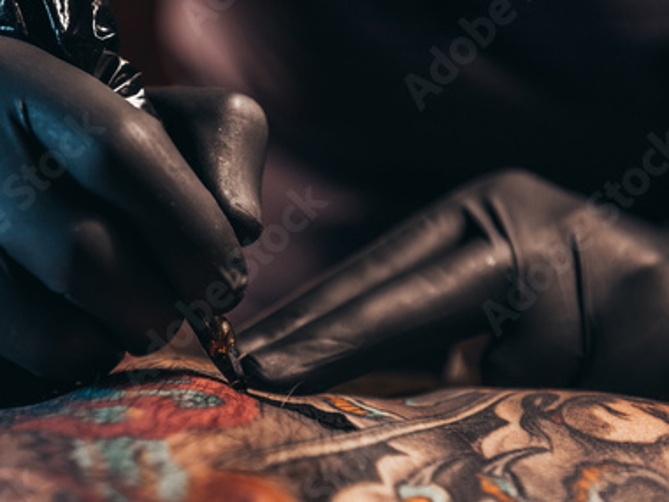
the point at (x=88, y=232) camera distance (metres)	0.21
true distance the metal tip of tattoo machine at (x=220, y=348) to the black latex glove at (x=37, y=225) (metres)	0.06
depth to the black latex glove at (x=37, y=225) (metres)	0.21
the metal tip of tattoo machine at (x=220, y=348) z-depth (metres)	0.24
